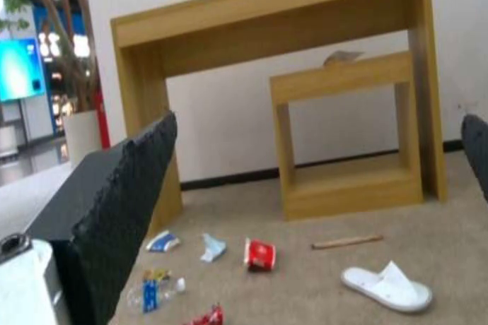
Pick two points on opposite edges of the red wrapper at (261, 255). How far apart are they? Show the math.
Actual size ~ 10.4 cm
Edges: (245, 254), (275, 256)
Size in the image = sqrt((275 - 245)**2 + (256 - 254)**2) = 30 px
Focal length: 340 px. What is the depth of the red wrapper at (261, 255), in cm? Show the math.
Depth = focal length * actual size / size in the image = 340 * 10.4 / 30 = 117.9 cm
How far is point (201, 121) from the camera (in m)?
2.184
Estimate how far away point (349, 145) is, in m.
2.052
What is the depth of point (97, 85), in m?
2.603
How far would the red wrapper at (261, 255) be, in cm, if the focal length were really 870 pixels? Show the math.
Depth = focal length * actual size / size in the image = 870 * 10.4 / 30 = 301.6 cm
